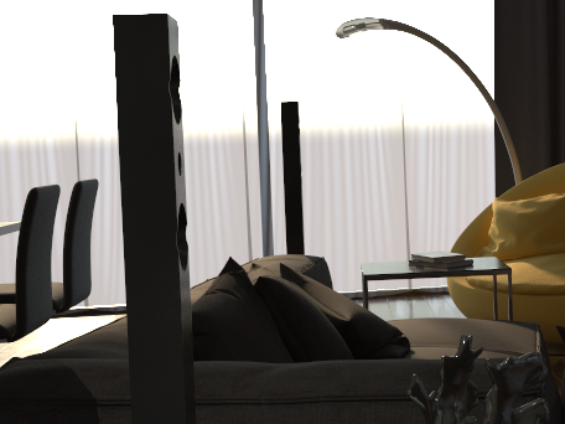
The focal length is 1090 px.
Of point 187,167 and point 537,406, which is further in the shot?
point 187,167

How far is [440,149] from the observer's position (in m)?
7.58

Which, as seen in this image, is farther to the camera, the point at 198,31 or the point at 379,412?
the point at 198,31

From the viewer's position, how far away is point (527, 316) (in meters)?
5.25

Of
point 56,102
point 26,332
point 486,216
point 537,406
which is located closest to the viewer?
point 537,406

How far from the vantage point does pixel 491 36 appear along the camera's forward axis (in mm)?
7523

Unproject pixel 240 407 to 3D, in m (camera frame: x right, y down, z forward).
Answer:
(-0.07, 0.33, 1.88)

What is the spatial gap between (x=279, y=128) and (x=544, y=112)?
1.82m

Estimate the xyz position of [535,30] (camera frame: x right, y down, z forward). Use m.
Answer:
(1.70, -1.23, 7.19)

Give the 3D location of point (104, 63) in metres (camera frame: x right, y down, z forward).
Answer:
(-1.15, -0.98, 7.41)

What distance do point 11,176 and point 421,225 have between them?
2.75 metres

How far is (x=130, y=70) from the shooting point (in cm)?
148

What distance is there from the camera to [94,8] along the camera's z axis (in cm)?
747

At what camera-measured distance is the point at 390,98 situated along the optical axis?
7.57 m

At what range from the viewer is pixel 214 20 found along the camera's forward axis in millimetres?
7496

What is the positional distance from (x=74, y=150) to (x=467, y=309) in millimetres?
3110

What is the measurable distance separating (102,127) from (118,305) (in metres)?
1.20

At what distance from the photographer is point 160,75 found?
148 cm

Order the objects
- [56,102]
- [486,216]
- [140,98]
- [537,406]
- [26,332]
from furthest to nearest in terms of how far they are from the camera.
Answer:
[56,102]
[486,216]
[26,332]
[140,98]
[537,406]

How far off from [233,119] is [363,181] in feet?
3.22

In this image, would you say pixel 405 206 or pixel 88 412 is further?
pixel 405 206

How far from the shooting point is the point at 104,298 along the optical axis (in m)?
7.56

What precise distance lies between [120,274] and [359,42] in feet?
7.41
